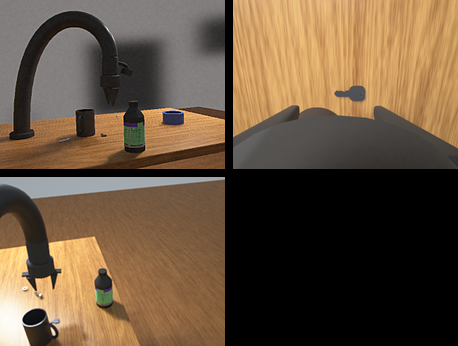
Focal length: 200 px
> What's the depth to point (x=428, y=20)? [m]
0.215 meters
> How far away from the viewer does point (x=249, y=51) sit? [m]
0.231 meters
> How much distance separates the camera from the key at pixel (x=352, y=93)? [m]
0.245 meters
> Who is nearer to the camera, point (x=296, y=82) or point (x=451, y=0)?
Point (x=451, y=0)
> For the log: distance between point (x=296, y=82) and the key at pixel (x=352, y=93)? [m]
0.072 meters
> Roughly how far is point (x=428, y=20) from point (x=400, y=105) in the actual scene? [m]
0.104 meters
